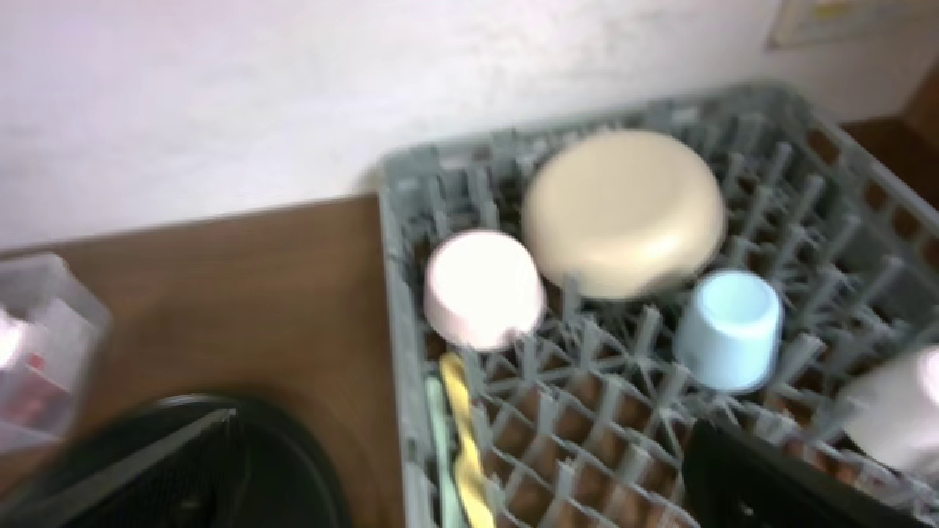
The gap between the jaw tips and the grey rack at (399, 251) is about 40 centimetres.
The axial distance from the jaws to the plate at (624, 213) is 35 centimetres.
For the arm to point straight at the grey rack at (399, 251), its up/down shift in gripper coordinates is 12 centimetres down.
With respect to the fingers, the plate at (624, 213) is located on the right.
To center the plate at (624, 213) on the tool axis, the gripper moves 15 centimetres right and 7 centimetres down.
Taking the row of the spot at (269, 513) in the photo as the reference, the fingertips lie above it.
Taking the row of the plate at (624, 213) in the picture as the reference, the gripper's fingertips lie below it.
